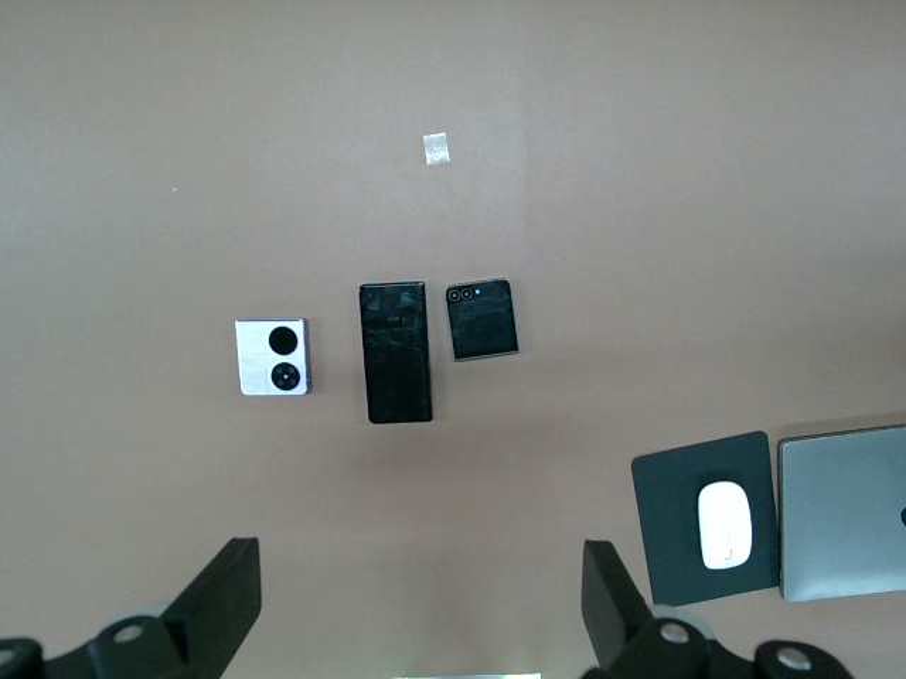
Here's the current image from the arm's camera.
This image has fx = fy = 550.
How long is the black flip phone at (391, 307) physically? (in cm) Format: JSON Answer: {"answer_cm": 16}
